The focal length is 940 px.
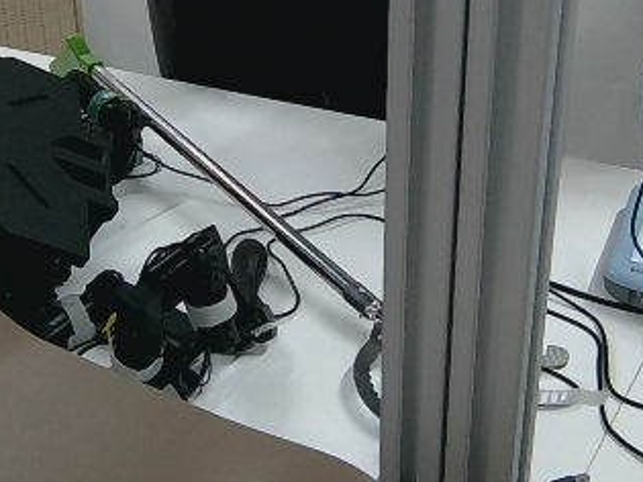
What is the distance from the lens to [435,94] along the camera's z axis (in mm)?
355

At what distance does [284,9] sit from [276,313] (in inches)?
24.64

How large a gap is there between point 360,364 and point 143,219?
1.154 ft

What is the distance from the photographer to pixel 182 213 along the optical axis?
99.7 cm

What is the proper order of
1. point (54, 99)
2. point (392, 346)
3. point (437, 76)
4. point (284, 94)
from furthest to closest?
point (284, 94)
point (54, 99)
point (392, 346)
point (437, 76)

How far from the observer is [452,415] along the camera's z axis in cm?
41.6

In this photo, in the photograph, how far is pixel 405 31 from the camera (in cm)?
34.9

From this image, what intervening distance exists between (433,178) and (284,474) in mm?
204

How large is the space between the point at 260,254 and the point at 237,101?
1.613 feet

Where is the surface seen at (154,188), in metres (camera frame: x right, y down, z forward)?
(-0.189, -0.058, 1.054)

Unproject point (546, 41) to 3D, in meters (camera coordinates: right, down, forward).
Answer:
(0.077, -0.068, 0.326)

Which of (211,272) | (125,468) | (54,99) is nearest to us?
(125,468)

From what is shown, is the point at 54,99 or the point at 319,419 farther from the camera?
the point at 54,99

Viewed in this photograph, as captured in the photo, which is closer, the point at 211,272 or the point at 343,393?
the point at 211,272

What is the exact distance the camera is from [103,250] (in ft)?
3.06

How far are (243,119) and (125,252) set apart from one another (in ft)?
1.21

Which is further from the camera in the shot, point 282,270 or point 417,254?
point 282,270

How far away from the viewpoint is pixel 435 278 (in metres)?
0.39

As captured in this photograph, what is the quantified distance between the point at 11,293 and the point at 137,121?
36.2 cm

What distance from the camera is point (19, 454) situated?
1.690 feet

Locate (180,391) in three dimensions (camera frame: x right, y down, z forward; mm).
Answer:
(-108, 114, 727)

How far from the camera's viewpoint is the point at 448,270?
1.265ft

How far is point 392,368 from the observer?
1.386 ft
